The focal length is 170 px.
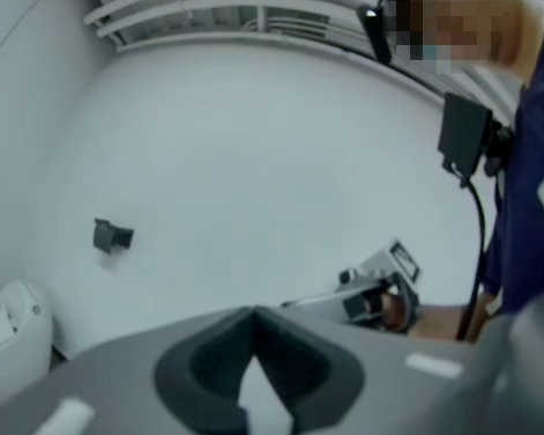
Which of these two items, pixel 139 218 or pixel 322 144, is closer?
pixel 139 218

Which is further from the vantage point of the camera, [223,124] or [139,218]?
[223,124]

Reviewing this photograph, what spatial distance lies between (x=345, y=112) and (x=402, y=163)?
0.443 meters

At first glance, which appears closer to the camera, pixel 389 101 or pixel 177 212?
pixel 177 212

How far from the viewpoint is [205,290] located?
671 millimetres

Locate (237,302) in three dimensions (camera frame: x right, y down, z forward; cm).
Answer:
(-14.0, 35.8, 67.5)

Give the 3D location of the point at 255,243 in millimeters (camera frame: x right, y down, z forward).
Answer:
(-67, 110, 729)

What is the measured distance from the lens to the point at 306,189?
0.798 metres

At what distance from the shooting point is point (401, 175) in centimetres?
88.3

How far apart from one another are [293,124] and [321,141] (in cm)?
17.1

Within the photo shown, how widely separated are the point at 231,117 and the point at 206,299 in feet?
2.969

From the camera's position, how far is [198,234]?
2.336ft

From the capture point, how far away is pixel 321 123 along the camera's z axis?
0.890 meters

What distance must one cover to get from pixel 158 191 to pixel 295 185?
0.650m

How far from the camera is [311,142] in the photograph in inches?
33.60

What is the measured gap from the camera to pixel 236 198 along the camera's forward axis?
0.757 metres

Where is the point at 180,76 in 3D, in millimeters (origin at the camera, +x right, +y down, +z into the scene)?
(-582, -954, 892)

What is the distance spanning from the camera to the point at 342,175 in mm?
835

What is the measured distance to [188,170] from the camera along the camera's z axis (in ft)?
2.504

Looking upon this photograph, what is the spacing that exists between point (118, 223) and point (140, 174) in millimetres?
281

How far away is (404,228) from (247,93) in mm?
1139
